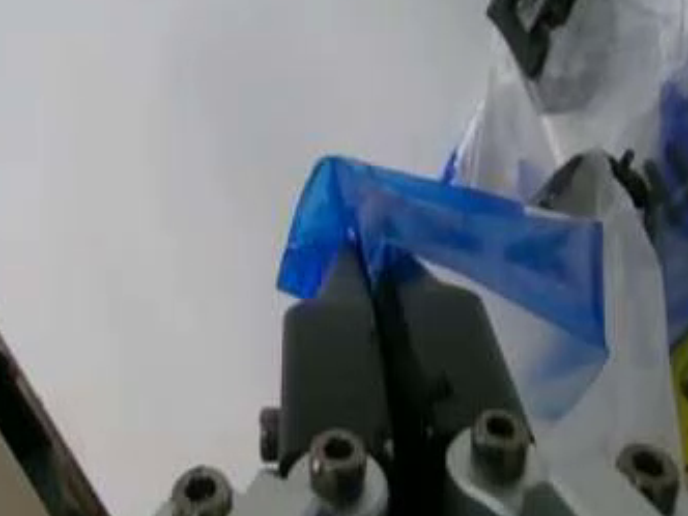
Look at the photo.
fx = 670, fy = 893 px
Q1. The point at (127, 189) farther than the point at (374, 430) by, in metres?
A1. 0.564 meters

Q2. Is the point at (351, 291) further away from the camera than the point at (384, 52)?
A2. no

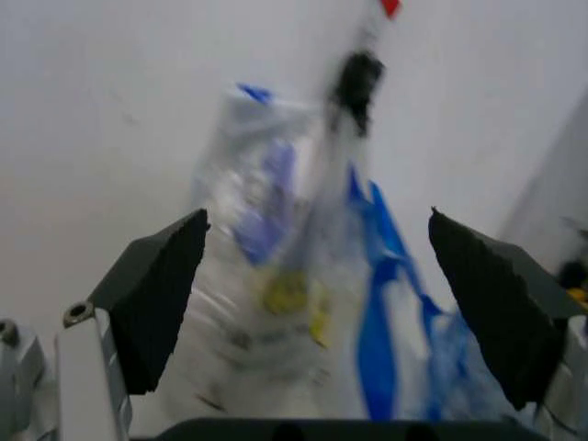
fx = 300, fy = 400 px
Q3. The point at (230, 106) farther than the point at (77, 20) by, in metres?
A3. 0.074 meters

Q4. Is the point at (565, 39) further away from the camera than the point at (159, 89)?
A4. yes

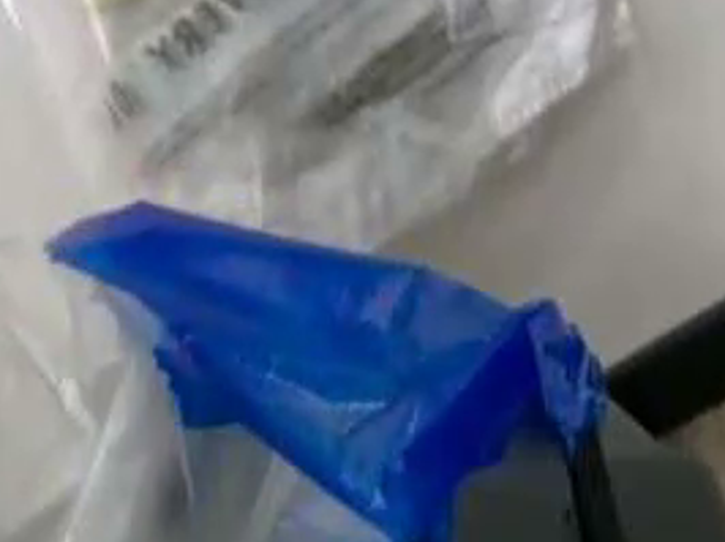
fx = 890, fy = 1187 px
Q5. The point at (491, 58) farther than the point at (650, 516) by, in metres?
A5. 0.349 meters

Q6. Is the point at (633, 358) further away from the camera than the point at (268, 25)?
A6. yes

